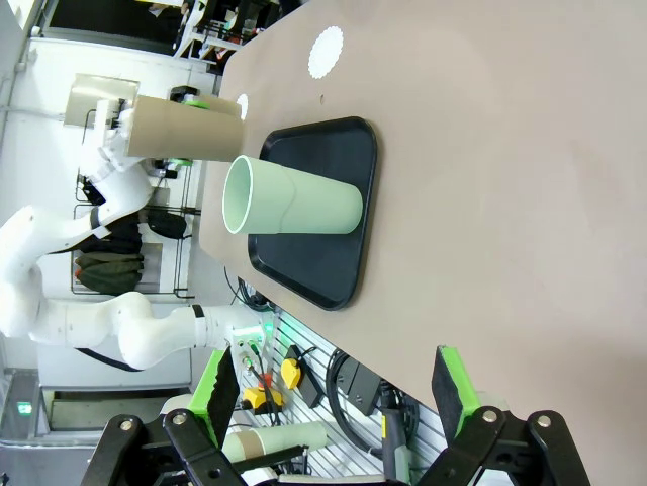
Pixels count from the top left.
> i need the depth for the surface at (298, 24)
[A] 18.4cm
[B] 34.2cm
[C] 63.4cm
C
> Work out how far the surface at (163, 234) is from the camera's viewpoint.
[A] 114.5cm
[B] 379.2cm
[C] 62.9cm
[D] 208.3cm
B
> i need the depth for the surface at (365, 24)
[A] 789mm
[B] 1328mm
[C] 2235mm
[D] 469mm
D
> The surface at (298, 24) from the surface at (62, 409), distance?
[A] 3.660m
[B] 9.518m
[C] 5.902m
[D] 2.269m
C
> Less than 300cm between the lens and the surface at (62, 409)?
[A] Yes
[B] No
B
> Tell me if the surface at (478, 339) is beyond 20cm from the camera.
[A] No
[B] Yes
B
